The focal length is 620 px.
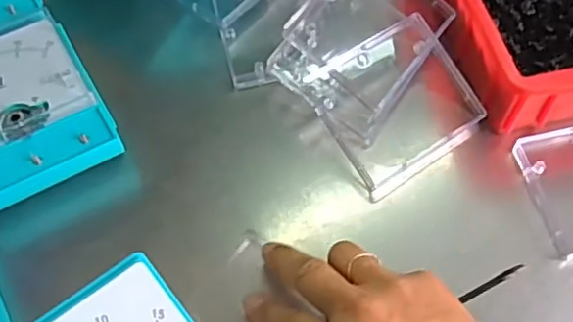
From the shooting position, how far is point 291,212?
0.394m

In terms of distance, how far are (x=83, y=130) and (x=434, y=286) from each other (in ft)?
0.762

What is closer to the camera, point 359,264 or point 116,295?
point 116,295

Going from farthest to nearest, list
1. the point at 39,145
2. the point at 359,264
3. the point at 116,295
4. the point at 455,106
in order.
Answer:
the point at 455,106 > the point at 39,145 > the point at 359,264 > the point at 116,295

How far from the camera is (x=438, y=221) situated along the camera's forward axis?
391 millimetres

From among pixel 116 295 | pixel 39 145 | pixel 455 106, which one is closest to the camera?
pixel 116 295

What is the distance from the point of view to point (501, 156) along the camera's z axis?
41.1cm

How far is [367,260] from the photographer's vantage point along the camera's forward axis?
0.314 m

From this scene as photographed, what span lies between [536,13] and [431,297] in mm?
238

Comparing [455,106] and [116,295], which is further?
[455,106]

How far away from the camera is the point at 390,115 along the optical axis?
0.424m

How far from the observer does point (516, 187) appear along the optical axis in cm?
39.8

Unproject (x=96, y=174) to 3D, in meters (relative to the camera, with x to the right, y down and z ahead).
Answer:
(-0.123, 0.010, 0.405)

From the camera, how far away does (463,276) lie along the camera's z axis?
0.369 meters

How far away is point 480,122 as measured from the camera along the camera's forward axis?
0.421 metres

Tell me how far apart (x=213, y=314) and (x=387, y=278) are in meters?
0.120

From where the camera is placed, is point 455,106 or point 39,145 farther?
point 455,106

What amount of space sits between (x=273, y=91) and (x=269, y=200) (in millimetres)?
87

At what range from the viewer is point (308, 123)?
432mm

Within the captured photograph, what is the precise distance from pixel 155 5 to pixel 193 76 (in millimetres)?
97

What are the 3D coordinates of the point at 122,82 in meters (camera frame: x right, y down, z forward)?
(-0.117, -0.055, 0.452)

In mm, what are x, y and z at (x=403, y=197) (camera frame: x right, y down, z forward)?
(76, 24, 396)

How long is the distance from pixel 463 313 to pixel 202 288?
0.157m
